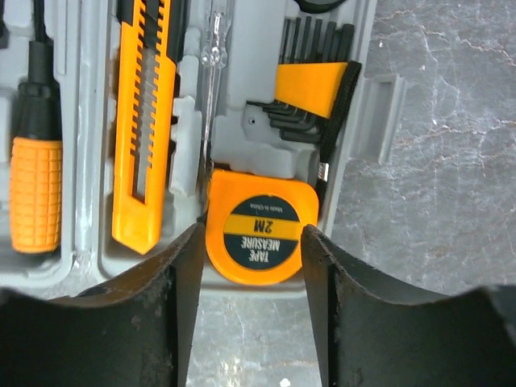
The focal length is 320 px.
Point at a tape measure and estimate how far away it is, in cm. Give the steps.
Location: (259, 215)
Edge pixels: (251, 284), (267, 177)
Span in pixels = sqrt((267 - 251)^2 + (284 - 177)^2) = 108 px
True span ≈ 5.7 cm
Depth = focal length * true span / span in pixels = 320 * 5.7 / 108 = 16.9 cm
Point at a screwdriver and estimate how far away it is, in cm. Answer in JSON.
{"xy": [36, 159], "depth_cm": 13.8}
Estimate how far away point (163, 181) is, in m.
0.153
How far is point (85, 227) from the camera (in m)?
0.148
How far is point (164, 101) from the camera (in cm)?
14.4
